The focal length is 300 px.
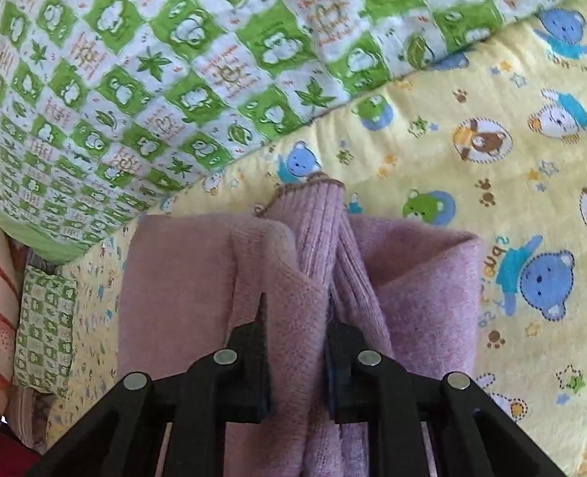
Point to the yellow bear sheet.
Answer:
(560, 178)

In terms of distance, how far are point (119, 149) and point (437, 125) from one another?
273 millimetres

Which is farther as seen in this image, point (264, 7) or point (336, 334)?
point (264, 7)

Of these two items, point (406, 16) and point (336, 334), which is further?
point (406, 16)

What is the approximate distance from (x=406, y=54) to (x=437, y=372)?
0.543 feet

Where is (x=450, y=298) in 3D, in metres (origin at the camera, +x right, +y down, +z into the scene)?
(0.055, 0.021, 0.091)

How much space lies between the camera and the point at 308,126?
0.201 metres

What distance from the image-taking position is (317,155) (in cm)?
19.3

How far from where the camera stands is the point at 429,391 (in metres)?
0.063

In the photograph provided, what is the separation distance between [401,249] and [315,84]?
0.417 feet

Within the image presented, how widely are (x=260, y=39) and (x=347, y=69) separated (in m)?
0.057

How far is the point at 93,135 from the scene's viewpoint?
22.4cm

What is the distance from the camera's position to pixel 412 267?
10.3cm

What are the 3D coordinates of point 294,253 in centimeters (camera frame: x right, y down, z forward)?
(0.0, 0.5, 10.3)

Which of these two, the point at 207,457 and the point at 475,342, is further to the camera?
the point at 475,342

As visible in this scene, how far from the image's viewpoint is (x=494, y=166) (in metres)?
0.110

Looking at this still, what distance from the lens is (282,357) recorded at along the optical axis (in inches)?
3.19

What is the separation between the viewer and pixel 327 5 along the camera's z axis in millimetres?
123
